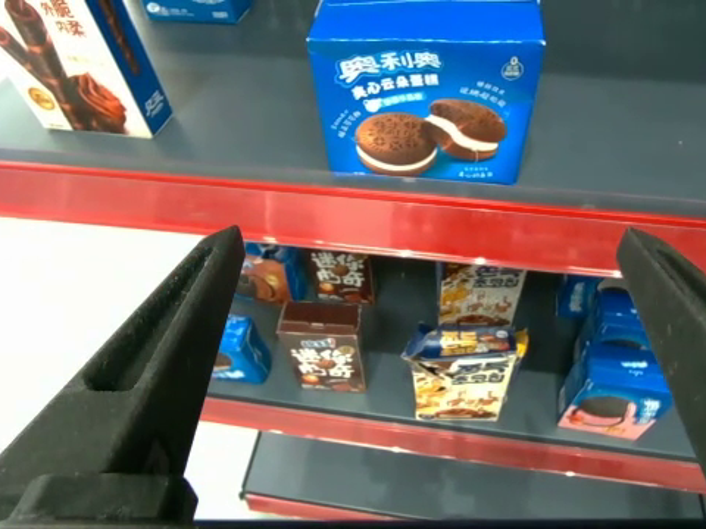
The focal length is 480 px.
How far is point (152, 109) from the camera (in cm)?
31.5
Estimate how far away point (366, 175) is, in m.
0.27
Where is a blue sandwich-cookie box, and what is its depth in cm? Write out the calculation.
Location: (425, 88)
Opposite edges: (315, 92), (537, 92)
Size in pixels = 537 − 315 = 222 px
Physical size ≈ 10.5 cm
Depth = focal length × physical size / size in pixels = 480 × 10.5 / 222 = 22.7 cm
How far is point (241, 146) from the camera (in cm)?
30.0
